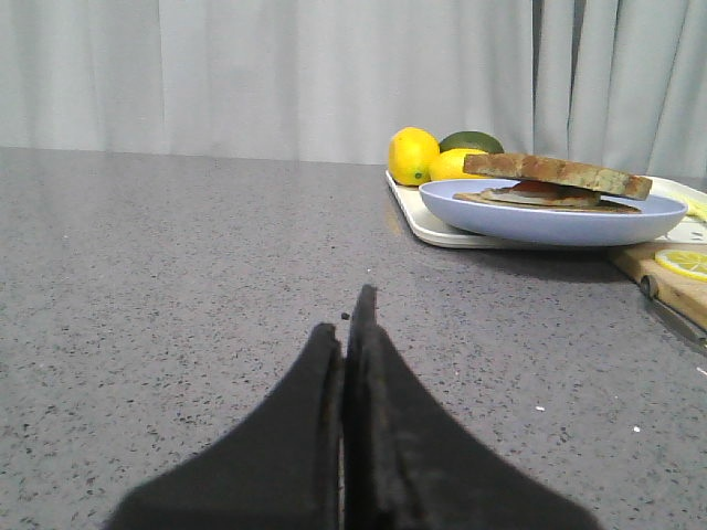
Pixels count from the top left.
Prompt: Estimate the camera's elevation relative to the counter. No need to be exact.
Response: The camera is at 165 mm.

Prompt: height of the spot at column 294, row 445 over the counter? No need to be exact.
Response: It's 115 mm up.

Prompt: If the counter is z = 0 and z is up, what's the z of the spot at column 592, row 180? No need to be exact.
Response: It's 68 mm up.

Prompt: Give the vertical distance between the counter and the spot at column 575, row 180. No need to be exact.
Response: Its height is 68 mm.

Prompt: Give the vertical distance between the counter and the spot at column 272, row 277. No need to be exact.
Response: It's 0 mm up.

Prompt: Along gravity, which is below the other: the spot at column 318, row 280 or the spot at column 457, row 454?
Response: It's the spot at column 318, row 280.

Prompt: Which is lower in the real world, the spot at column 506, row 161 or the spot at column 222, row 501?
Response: It's the spot at column 506, row 161.

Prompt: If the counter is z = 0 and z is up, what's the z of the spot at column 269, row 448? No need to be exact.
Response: Its height is 115 mm.

